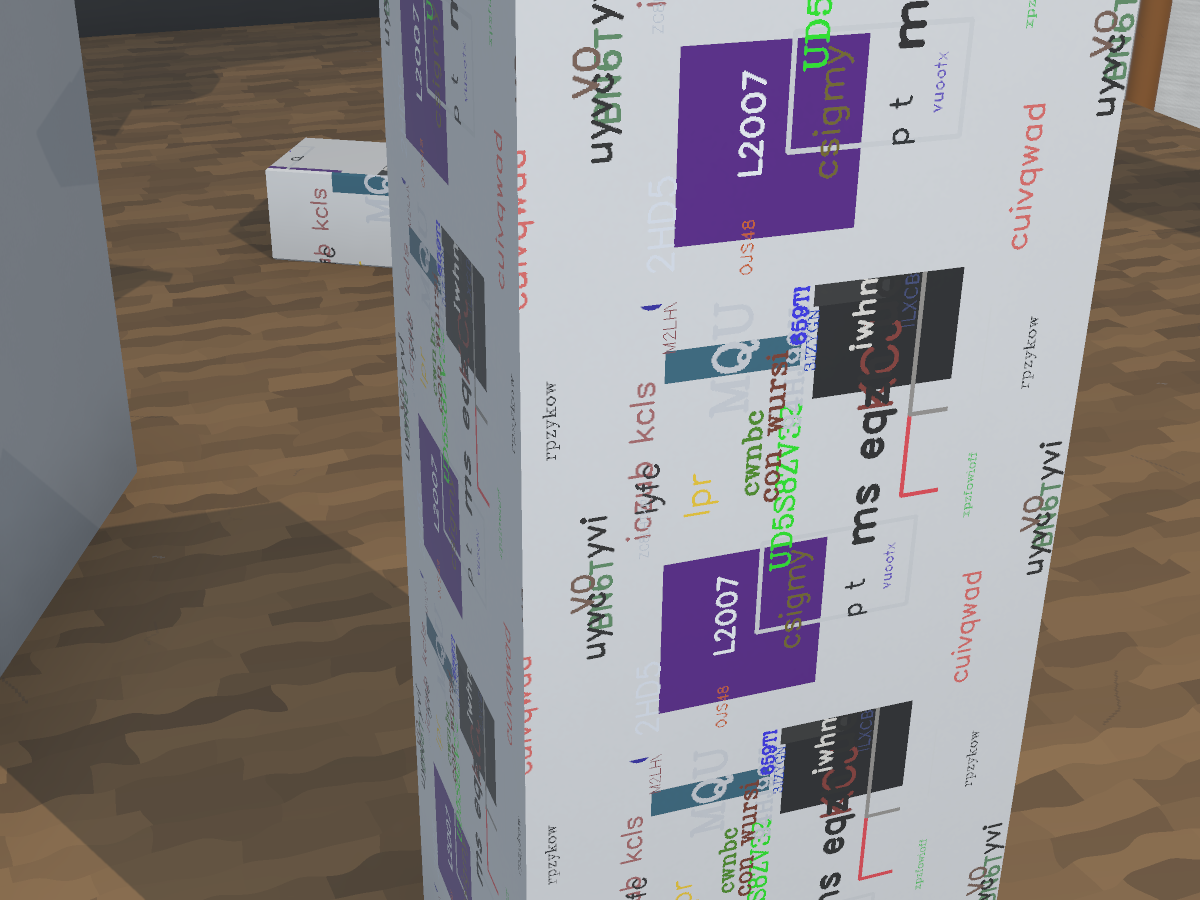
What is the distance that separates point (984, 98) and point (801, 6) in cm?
2.6

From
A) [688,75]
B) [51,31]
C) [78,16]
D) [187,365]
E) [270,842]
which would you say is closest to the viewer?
[688,75]

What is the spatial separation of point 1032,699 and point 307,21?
2.519ft

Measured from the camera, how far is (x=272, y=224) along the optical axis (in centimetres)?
61.8

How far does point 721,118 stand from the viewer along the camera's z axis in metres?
0.17

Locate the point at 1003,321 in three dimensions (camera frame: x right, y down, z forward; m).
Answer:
(0.049, -0.016, 0.196)

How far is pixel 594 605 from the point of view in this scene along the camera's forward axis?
7.61 inches

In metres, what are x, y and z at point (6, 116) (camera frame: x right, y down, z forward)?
(-0.135, -0.076, 0.367)

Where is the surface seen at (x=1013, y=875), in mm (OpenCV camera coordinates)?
(81, 84, 317)

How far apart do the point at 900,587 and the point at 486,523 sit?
0.05 metres

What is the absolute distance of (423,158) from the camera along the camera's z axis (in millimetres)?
205

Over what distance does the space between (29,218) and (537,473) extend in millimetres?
244

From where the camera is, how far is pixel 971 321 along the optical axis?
19.4 centimetres

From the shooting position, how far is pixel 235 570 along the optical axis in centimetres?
41.7

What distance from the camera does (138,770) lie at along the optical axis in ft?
1.13

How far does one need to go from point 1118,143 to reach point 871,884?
24.69 inches

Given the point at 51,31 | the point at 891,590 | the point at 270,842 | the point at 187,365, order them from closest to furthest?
the point at 891,590
the point at 270,842
the point at 51,31
the point at 187,365

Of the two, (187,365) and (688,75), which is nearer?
(688,75)

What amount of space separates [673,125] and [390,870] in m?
0.19

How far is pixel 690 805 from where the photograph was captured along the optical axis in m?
0.21

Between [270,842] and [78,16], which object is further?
[78,16]

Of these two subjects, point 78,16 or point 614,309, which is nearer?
point 614,309

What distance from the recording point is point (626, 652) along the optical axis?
19.8cm
